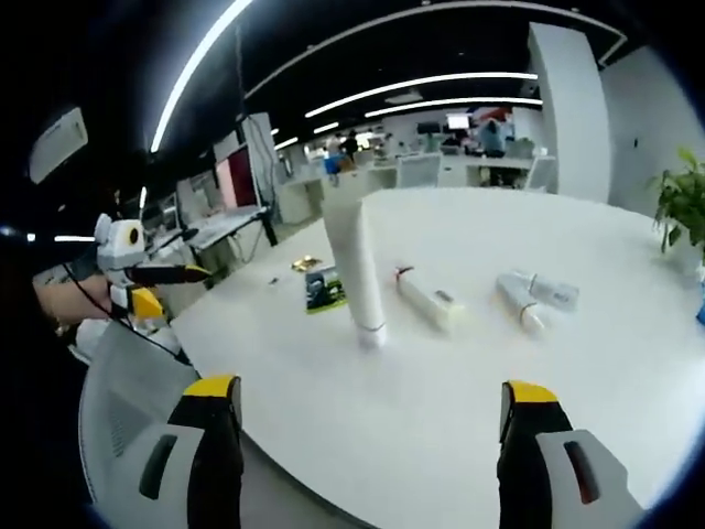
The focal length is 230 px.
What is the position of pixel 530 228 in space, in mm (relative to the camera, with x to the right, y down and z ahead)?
(445, -126, 509)

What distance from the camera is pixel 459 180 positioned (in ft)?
6.92

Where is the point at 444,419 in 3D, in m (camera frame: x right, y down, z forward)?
(0.078, 0.143, 0.190)

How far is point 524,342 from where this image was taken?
0.785ft

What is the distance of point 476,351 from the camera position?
0.832ft

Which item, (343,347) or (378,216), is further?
(378,216)

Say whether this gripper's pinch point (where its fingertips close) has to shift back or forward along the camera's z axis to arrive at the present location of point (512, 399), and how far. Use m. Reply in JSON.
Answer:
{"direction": "back", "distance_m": 0.050}

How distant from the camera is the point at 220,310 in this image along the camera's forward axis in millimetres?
460

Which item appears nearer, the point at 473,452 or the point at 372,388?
the point at 473,452

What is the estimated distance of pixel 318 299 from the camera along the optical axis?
1.377ft

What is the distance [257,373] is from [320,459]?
0.16 meters

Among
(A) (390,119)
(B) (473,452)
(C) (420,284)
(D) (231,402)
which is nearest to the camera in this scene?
(D) (231,402)

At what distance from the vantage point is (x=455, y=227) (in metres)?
0.59

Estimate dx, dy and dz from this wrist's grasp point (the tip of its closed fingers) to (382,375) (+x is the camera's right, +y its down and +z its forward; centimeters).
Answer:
(0.8, 6.3, 12.9)

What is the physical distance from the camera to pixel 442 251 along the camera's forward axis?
0.49 m

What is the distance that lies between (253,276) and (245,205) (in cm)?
34.2

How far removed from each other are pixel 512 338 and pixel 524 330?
0.03 meters

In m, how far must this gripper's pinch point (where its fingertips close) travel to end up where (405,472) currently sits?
0.12

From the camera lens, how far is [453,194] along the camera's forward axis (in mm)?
915

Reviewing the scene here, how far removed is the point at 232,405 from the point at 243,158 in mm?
807

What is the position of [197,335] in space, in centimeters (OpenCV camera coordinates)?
(-35.9, 12.9, 38.9)

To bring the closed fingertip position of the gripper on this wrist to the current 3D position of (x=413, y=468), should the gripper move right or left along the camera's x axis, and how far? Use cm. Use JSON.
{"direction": "right", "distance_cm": 3.1}

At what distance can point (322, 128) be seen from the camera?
4.81 meters

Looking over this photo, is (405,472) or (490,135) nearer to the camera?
(405,472)

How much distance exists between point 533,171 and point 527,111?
175.51 inches

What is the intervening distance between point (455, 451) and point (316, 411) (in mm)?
154

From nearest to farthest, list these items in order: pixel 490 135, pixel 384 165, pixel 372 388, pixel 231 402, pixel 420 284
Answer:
pixel 231 402, pixel 372 388, pixel 420 284, pixel 384 165, pixel 490 135
